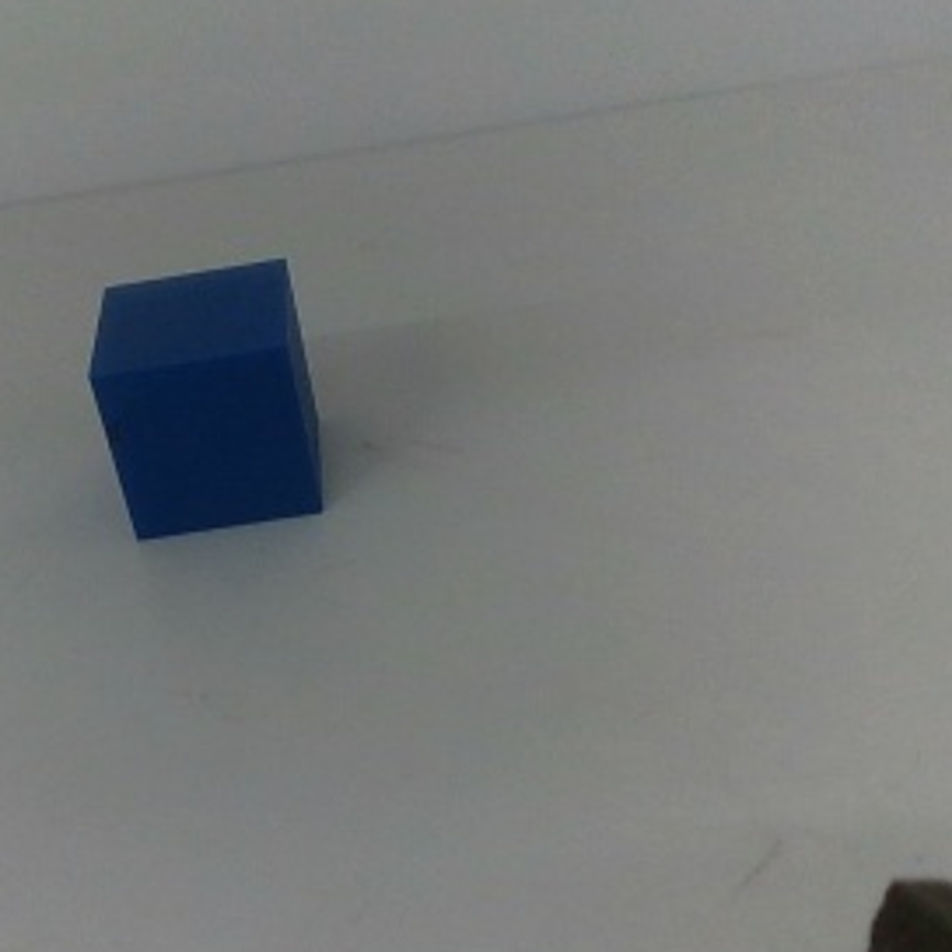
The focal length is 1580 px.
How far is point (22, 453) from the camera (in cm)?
47.7
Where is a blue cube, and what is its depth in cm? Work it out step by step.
Position in the image: (204, 393)
Opposite edges: (183, 279), (223, 524)
Size in the image = √((223 - 183)² + (524 - 279)²) = 248 px
Actual size ≈ 6.8 cm
Depth = focal length × actual size / size in the image = 1580 × 6.8 / 248 = 43.3 cm
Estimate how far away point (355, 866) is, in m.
0.314
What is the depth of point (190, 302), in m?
0.421
